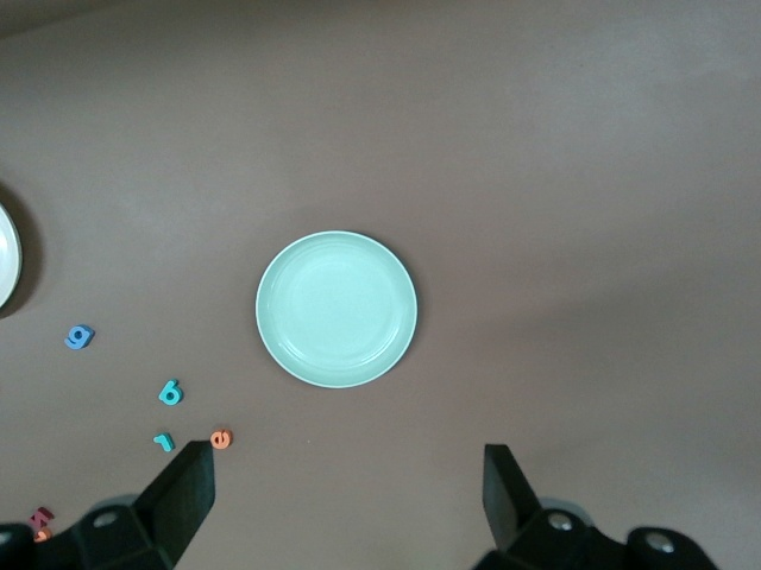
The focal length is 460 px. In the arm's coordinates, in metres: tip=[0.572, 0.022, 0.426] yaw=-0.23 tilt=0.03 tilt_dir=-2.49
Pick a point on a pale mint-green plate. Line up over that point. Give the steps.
Pale mint-green plate: at (337, 302)
Spot straight below the gripper: (376, 289)
Gap right in the image ≈ -0.051 m
Gap up in the image ≈ -0.016 m
Image right, in the arm's axes = (cos(yaw), sin(yaw)) = (cos(-0.23), sin(-0.23)) = (0.974, -0.228)
Image up, in the arm's axes = (-sin(yaw), cos(yaw)) = (0.228, 0.974)
Move = gap right * image right + gap up * image up = -0.051 * (0.974, -0.228) + (-0.016) * (0.228, 0.974) = (-0.053, -0.004) m
Target = tip + move = (0.572, 0.022) + (-0.053, -0.004) = (0.519, 0.018) m
Length of the move = sqrt((-0.053)^2 + (-0.004)^2) = 0.053 m
Lined up already (within 0.02 m)? 0.053 >= 0.02, so no
